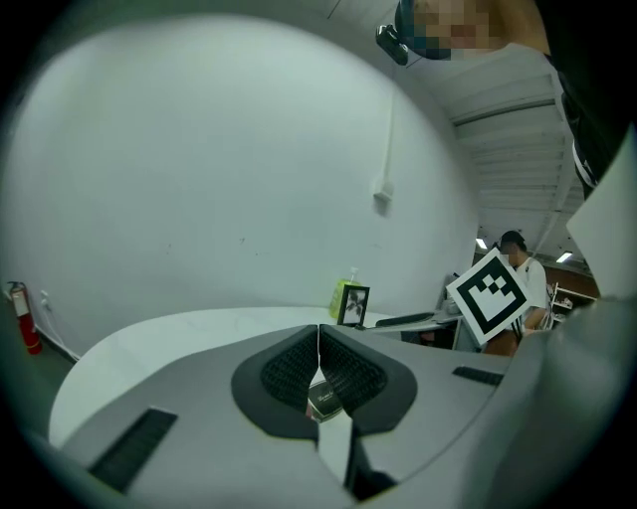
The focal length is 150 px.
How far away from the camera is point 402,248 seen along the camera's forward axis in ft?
2.593

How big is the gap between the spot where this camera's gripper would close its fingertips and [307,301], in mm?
517

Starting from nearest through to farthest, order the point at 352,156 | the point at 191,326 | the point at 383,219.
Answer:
the point at 191,326 → the point at 352,156 → the point at 383,219

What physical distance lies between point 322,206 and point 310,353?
543 mm

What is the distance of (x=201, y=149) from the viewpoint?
1.213ft

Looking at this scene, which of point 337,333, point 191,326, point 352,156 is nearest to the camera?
point 337,333

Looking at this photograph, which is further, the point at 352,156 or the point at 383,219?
the point at 383,219

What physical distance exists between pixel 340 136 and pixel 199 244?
27.38 inches

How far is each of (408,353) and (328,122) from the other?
2.496ft

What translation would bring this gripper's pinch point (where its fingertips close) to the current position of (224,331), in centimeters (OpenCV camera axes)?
(-24.8, 14.9, 21.4)

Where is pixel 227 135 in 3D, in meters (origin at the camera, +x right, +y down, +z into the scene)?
(-0.312, -0.407, 0.393)

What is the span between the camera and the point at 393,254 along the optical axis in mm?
766

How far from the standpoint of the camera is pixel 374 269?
2.374 ft

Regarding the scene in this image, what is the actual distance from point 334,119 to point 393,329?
770 millimetres

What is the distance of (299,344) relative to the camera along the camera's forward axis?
8.2cm

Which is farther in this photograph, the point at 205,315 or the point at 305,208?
the point at 305,208

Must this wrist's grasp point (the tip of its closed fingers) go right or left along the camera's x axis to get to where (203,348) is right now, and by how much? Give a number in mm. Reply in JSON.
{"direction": "left", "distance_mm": 256}

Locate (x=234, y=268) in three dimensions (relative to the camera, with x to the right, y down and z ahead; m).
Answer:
(-0.288, 0.054, 0.479)

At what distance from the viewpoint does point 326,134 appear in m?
0.526

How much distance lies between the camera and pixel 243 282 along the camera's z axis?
0.497 meters

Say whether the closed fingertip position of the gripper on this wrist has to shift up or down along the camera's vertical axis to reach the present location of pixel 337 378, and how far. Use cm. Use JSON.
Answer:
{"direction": "down", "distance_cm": 2.8}

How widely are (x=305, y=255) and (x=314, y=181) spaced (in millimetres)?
290

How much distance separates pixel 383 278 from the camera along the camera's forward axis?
75.9cm

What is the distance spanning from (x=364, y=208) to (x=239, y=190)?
51.5 cm

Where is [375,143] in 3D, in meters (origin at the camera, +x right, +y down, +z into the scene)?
(0.288, -0.547, 0.623)

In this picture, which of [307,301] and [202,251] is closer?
[202,251]

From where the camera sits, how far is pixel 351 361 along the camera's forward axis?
0.071 metres
